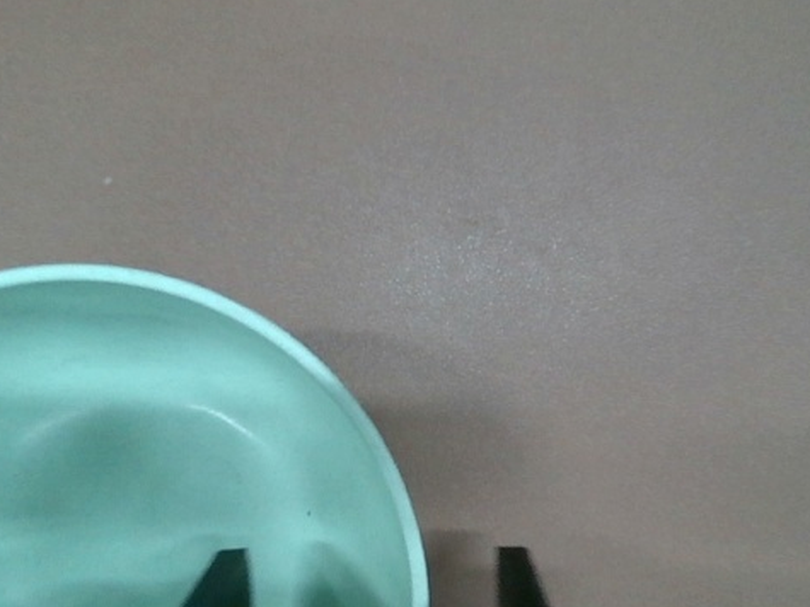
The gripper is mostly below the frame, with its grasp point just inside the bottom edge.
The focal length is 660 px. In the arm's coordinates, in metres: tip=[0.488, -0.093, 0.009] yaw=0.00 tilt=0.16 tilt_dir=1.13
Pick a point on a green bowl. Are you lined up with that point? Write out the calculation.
Green bowl: pixel (91, 457)
Going straight down, the gripper lands at: (373, 578)
Gap right in the picture ≈ -0.070 m
Gap up in the picture ≈ 0.032 m
Picture right, in the arm's axes = (cos(yaw), sin(yaw)) = (cos(0.00), sin(0.00)) = (1.000, 0.000)
Picture up, in the arm's axes = (-sin(yaw), cos(yaw)) = (0.000, 1.000)
Move = gap right · picture right + gap up · picture up = -0.070 · (1.000, 0.000) + 0.032 · (0.000, 1.000) = (-0.070, 0.032) m
Goal = tip + move = (0.488, -0.093) + (-0.070, 0.032) = (0.418, -0.061) m
Distance to move = √((-0.070)² + 0.032²) = 0.077 m
Lined up (within 0.02 m)? 0.077 ≥ 0.02, so no
